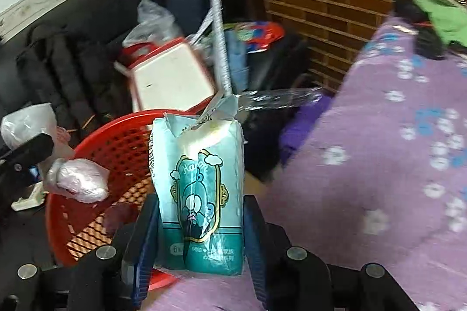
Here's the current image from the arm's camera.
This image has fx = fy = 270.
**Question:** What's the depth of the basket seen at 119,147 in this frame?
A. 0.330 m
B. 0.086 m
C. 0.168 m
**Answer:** A

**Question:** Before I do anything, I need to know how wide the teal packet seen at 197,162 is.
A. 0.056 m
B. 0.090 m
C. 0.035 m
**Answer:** C

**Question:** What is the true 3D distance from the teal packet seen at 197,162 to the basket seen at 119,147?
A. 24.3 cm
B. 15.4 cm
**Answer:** A

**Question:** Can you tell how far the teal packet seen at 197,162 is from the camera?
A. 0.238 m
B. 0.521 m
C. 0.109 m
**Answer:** C

